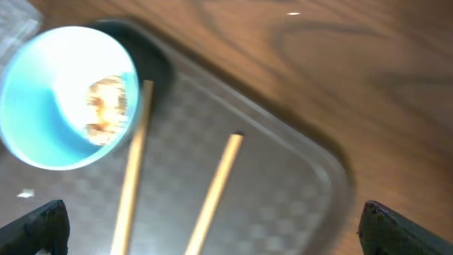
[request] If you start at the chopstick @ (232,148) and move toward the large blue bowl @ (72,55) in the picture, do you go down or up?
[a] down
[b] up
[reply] [b] up
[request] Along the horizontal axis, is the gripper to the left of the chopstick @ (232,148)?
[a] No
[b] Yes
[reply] [b] Yes
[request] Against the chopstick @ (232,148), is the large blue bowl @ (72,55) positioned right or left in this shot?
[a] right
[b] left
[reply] [b] left
